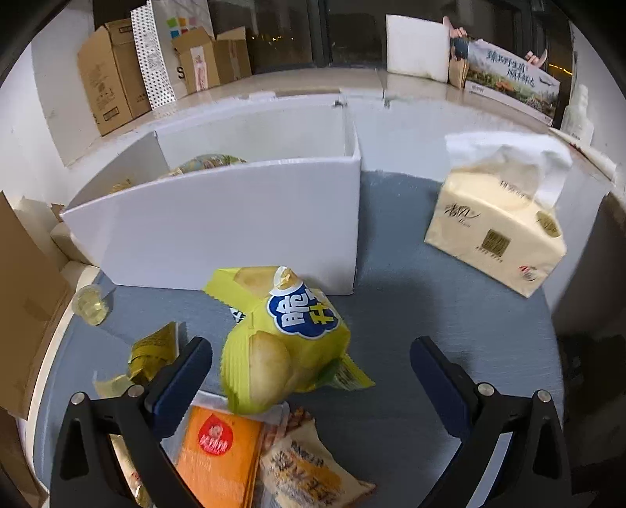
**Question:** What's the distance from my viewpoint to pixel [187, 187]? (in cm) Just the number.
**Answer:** 12.0

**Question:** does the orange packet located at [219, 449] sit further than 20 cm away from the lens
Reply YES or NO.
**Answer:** NO

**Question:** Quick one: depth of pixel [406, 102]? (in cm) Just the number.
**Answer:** 22.5

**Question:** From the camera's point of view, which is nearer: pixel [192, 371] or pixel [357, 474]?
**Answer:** pixel [192, 371]

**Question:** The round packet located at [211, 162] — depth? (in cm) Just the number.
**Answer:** 26.6

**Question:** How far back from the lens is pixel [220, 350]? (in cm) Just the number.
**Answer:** 17.5

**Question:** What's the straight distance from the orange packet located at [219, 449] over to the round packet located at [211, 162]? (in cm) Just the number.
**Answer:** 30.0

